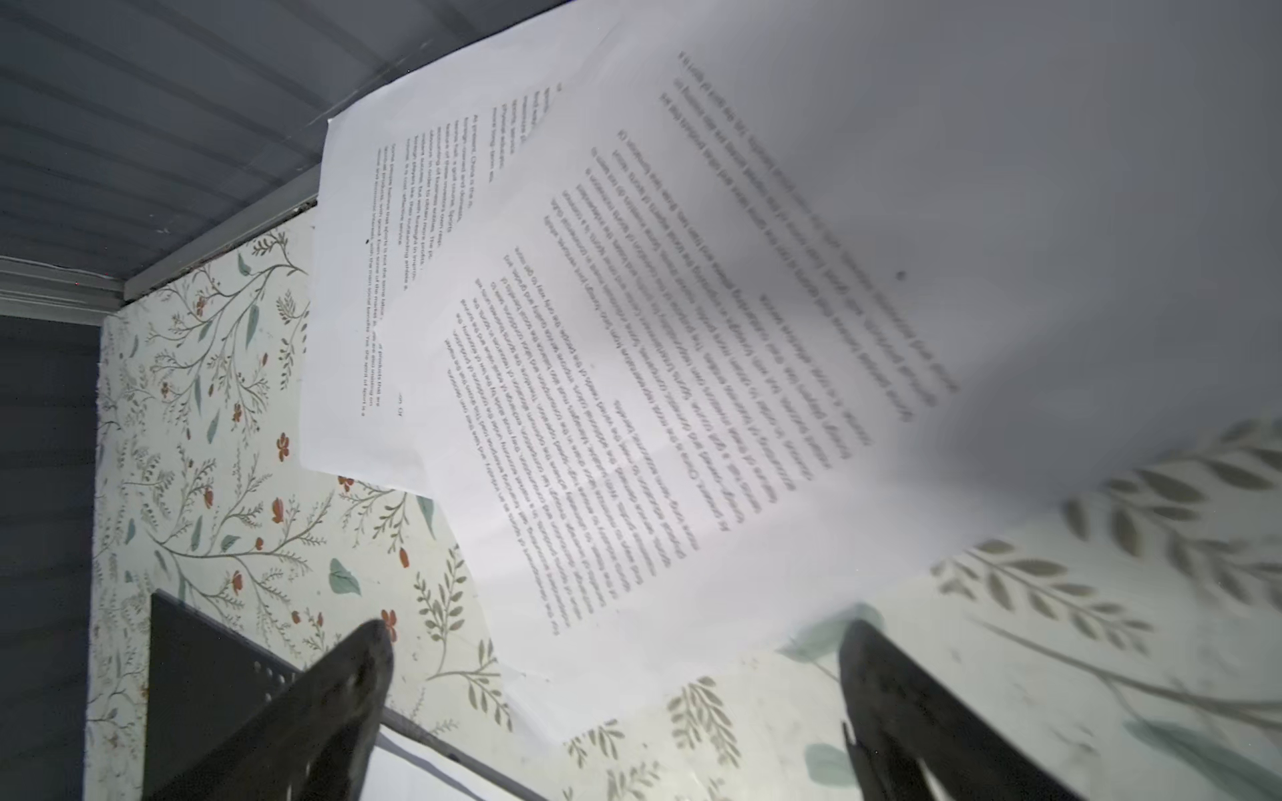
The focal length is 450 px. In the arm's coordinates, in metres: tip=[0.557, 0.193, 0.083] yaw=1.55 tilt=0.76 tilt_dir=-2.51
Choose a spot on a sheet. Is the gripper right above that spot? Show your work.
Sheet: pixel (424, 143)
Going straight down, the gripper lands at: (714, 568)
Error right in the image ≈ -0.147 m
Error up in the image ≈ 0.189 m
Image right, in the arm's axes = (cos(yaw), sin(yaw)) = (cos(1.55), sin(1.55)) = (0.021, 1.000)
Image up, in the arm's axes = (-sin(yaw), cos(yaw)) = (-1.000, 0.021)
Move = error right × image right + error up × image up = -0.147 × (0.021, 1.000) + 0.189 × (-1.000, 0.021) = (-0.192, -0.143) m
Goal = tip + move = (0.557, 0.193) + (-0.192, -0.143) = (0.365, 0.050) m
Distance to move = √((-0.192)² + (-0.143)²) = 0.239 m
Lined up (within 0.02 m)? 0.239 ≥ 0.02, so no
